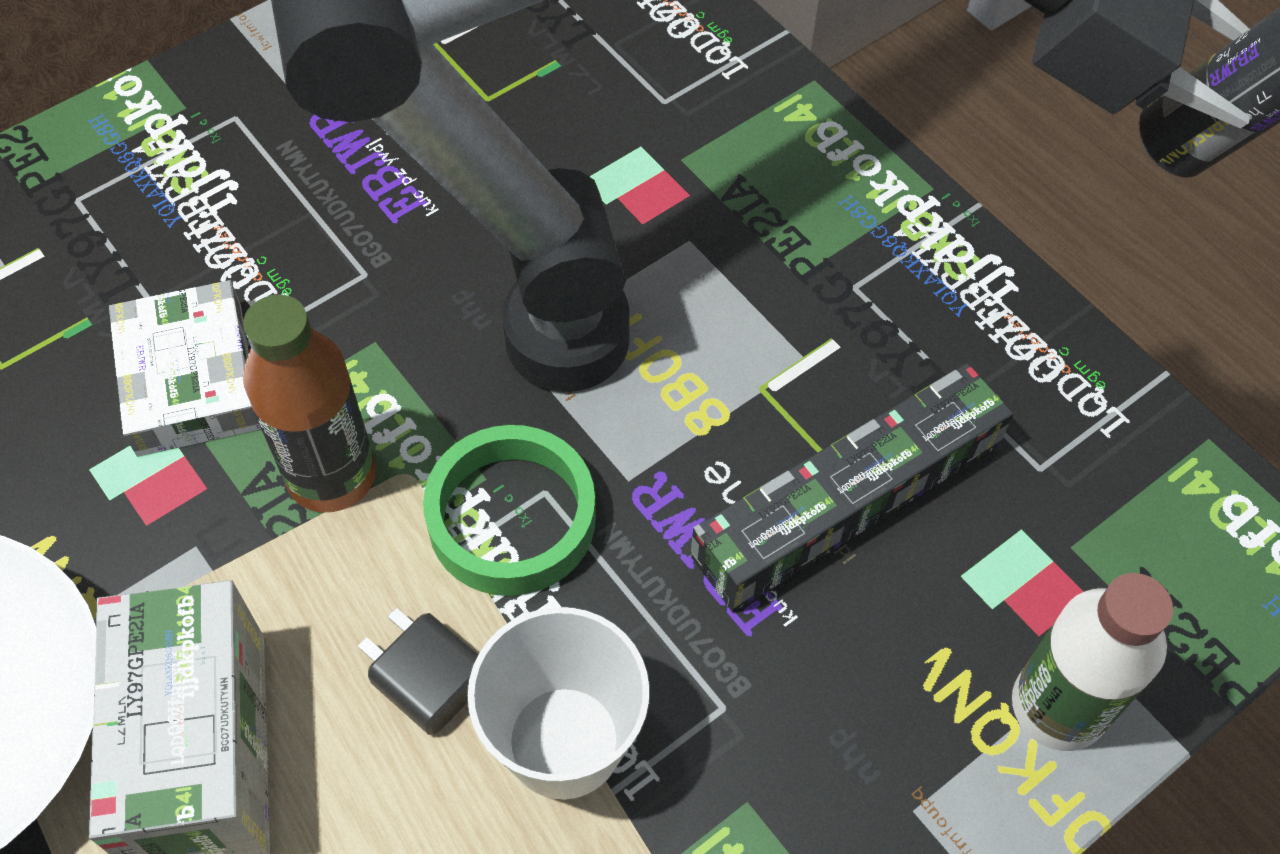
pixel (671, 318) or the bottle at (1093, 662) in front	The bottle at (1093, 662)
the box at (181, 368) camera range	0.832 m
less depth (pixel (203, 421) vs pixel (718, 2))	Pixel (203, 421)
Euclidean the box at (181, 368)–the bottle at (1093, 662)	0.519 m
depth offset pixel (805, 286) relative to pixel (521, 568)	0.125 m
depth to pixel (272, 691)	0.764 m
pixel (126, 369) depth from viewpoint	0.832 m
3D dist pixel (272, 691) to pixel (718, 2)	0.565 m
